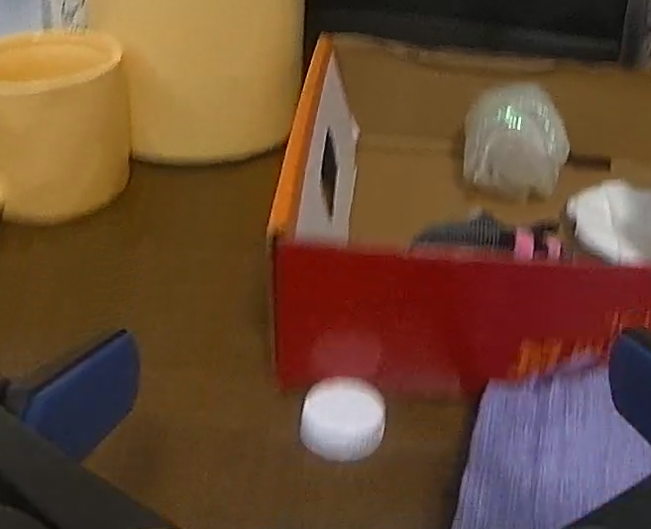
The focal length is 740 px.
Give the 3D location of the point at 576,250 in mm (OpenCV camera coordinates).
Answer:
(128, -5, 365)

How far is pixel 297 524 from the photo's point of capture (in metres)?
0.227

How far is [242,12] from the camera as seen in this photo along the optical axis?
0.393 m

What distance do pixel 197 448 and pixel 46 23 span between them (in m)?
0.379

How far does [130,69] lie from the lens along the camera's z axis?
15.71 inches

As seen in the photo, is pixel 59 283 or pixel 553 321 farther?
pixel 59 283

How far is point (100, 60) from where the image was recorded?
38.9cm

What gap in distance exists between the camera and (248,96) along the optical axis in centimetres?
42.1

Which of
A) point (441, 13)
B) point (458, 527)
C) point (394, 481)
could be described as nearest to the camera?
point (458, 527)

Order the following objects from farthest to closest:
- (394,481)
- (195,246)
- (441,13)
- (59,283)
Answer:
(441,13)
(195,246)
(59,283)
(394,481)

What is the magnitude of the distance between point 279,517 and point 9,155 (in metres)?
0.227

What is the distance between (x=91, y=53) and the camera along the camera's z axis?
0.391 metres

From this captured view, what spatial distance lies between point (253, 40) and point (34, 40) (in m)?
0.130

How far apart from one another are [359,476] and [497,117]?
0.214 metres

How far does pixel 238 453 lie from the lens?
0.253 meters

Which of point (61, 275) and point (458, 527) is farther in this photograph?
point (61, 275)

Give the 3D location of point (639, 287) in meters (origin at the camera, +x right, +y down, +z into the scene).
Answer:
(0.106, 0.010, 0.237)

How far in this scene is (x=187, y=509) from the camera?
0.231m

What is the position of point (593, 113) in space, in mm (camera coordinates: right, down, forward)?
(166, -91, 433)

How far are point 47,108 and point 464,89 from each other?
0.793ft

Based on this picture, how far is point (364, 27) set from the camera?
1.714 ft

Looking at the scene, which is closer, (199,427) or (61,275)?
(199,427)
